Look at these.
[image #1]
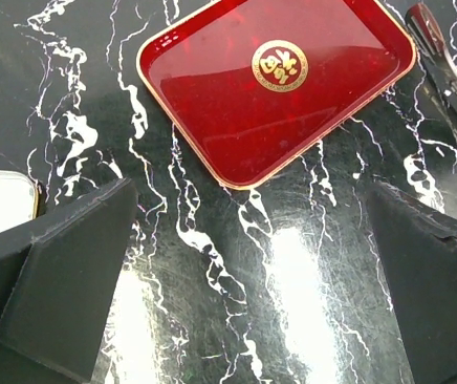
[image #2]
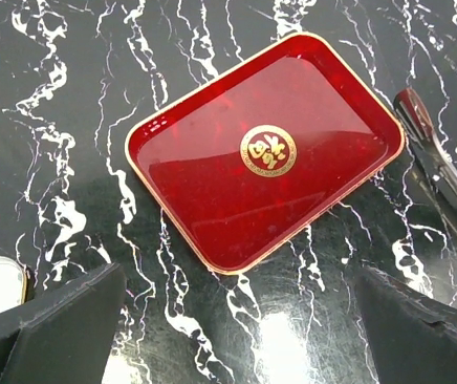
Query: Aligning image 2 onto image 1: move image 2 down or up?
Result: up
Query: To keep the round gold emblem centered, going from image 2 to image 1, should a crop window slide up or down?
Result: up
